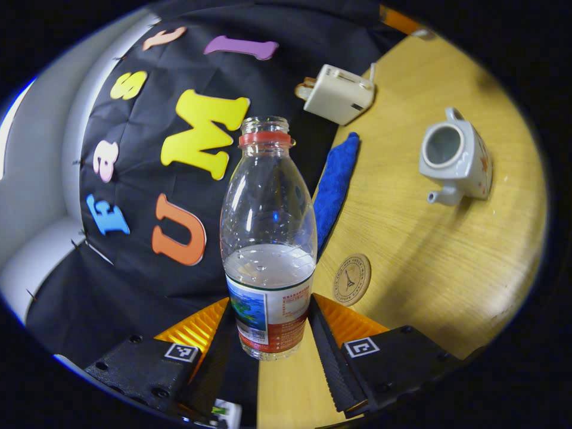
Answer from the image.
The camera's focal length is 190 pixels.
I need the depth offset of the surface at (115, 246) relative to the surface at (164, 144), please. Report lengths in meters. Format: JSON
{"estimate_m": 0.112}

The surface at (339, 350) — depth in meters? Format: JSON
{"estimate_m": 0.066}

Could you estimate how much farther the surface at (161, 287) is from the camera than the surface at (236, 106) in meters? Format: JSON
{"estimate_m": 0.145}

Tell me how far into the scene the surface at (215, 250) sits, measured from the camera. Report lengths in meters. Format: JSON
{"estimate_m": 0.698}

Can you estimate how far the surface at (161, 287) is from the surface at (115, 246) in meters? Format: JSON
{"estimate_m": 0.369}

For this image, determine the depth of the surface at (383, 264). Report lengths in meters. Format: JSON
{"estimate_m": 0.214}

